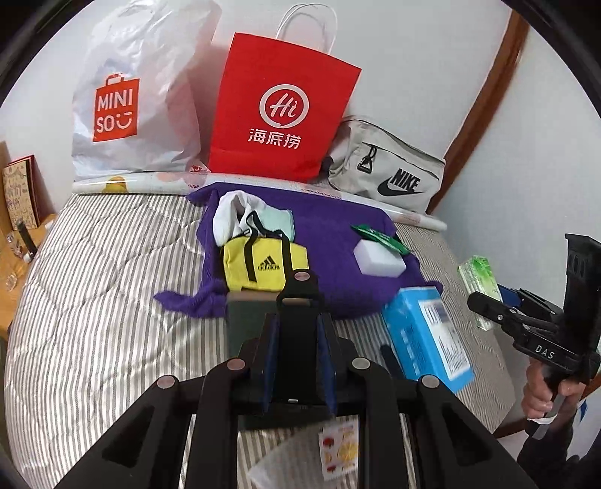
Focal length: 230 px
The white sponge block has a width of 5cm.
